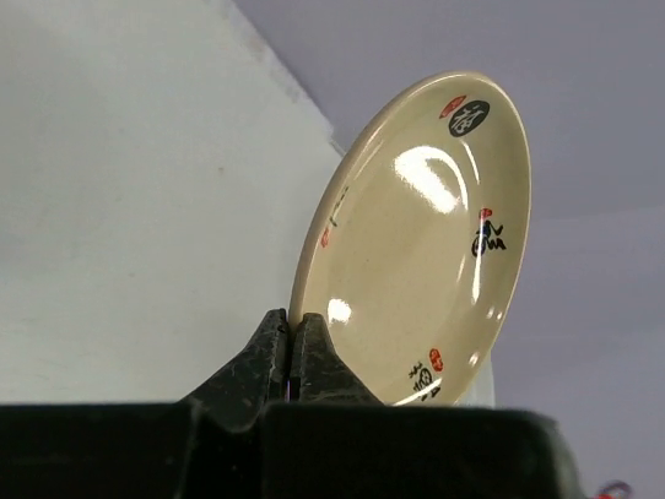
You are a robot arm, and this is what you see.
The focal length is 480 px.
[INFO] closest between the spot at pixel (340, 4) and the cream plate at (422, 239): the cream plate at (422, 239)
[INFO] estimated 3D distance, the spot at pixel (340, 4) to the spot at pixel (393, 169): 46.6 centimetres
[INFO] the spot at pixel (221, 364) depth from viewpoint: 47.8 centimetres
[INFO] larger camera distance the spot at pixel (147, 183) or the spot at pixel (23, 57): the spot at pixel (147, 183)
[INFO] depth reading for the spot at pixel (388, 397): 20.7 centimetres
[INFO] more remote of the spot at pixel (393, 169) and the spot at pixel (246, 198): the spot at pixel (246, 198)
